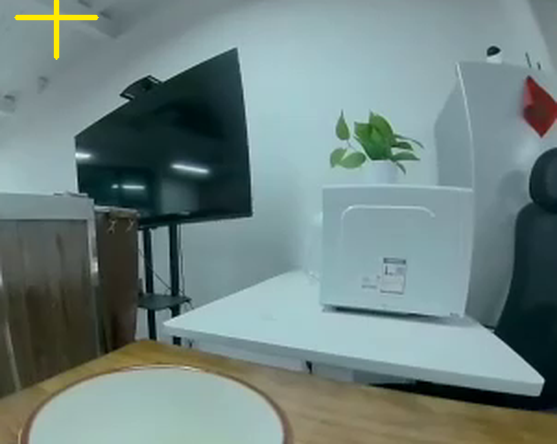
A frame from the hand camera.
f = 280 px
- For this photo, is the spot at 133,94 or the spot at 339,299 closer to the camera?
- the spot at 339,299
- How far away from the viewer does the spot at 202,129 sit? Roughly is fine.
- approximately 47 in
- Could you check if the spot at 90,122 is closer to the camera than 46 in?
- no
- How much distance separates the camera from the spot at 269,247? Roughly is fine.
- approximately 65 in
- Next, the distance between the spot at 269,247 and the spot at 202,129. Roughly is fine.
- approximately 29 in
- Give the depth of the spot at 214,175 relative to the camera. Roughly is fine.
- approximately 46 in
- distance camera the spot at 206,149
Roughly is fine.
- approximately 47 in
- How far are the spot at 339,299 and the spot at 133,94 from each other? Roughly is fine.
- approximately 61 in
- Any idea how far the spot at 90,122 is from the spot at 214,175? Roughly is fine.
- approximately 68 in
